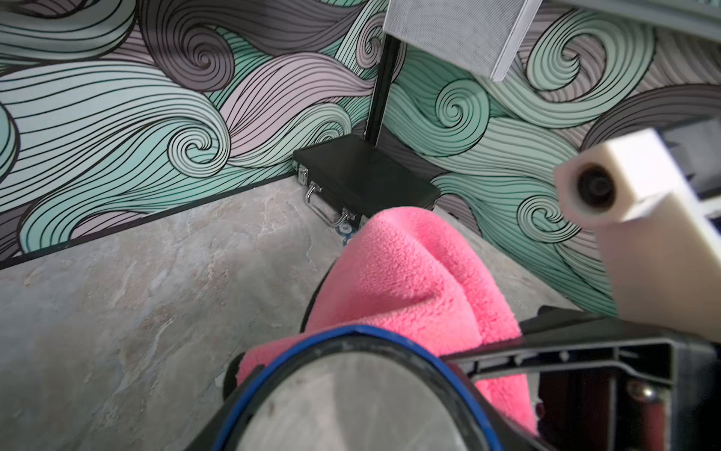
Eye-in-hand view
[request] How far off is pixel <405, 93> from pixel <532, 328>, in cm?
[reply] 68.7 cm
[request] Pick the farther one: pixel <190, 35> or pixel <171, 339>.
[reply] Pixel <190, 35>
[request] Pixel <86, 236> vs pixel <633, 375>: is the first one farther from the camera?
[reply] Yes
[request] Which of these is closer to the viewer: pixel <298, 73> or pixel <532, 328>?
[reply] Pixel <532, 328>
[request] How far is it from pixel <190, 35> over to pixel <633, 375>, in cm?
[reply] 57.1 cm
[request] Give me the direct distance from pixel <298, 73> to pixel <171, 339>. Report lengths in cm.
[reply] 51.3 cm
